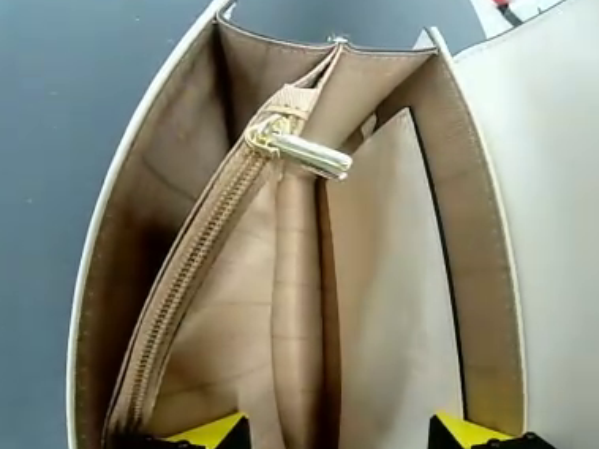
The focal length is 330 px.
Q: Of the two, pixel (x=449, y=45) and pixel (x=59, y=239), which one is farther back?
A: pixel (x=449, y=45)
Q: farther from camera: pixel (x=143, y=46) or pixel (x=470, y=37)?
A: pixel (x=470, y=37)
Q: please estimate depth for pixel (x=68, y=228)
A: 143 mm
